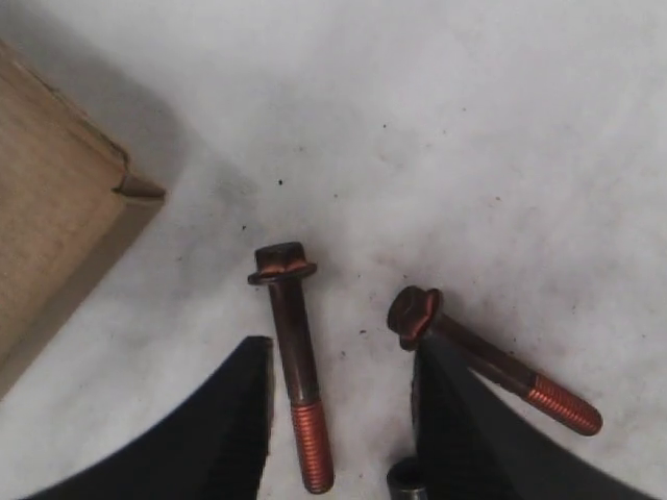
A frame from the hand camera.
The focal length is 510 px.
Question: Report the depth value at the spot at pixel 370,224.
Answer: 16 centimeters

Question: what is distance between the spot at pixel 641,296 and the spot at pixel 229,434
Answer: 15 centimeters

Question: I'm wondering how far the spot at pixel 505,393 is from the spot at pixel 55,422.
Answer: 14 centimeters

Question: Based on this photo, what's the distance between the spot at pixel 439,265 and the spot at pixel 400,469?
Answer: 6 centimeters

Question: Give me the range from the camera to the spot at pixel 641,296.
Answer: 17 centimeters

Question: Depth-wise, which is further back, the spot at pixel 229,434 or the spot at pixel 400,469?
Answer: the spot at pixel 400,469

